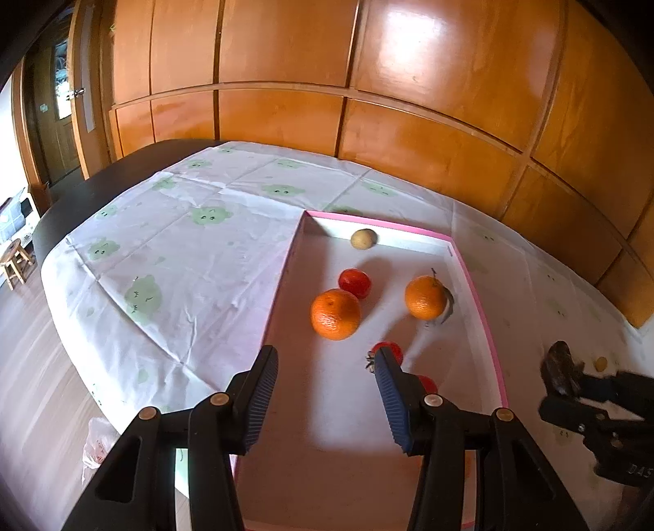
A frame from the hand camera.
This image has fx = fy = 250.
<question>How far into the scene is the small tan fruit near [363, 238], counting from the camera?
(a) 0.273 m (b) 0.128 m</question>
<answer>(a) 0.273 m</answer>
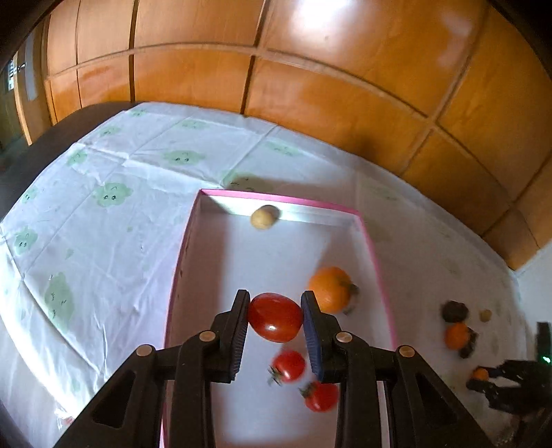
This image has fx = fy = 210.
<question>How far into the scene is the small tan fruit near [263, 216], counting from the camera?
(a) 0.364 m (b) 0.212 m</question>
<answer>(b) 0.212 m</answer>
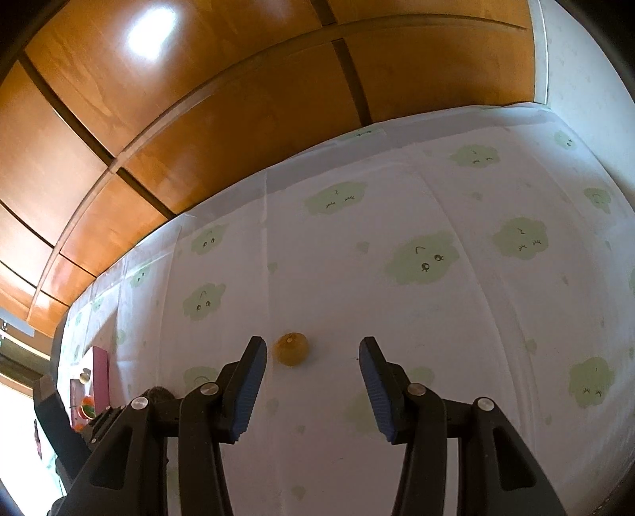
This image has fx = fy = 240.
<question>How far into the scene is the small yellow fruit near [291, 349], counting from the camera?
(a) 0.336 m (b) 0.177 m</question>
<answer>(b) 0.177 m</answer>
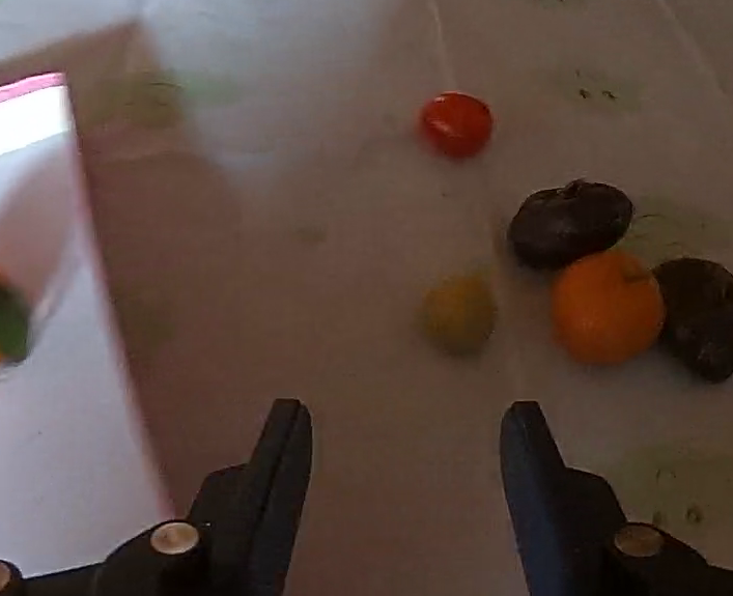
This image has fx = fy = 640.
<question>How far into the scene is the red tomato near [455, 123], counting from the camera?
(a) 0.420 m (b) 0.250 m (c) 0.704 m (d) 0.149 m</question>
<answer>(b) 0.250 m</answer>
